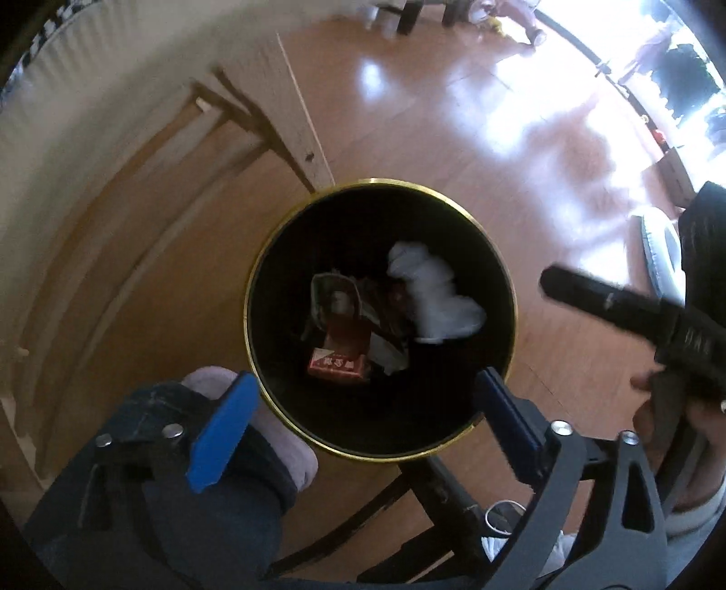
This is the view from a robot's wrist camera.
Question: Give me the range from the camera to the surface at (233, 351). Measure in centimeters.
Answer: 44.4 cm

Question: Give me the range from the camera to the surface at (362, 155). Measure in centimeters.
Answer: 51.8 cm

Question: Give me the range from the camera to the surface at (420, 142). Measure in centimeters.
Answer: 54.3 cm

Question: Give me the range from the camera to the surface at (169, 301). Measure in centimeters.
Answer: 43.1 cm

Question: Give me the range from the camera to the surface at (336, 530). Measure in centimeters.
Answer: 38.3 cm

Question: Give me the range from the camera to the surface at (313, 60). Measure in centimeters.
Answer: 56.7 cm

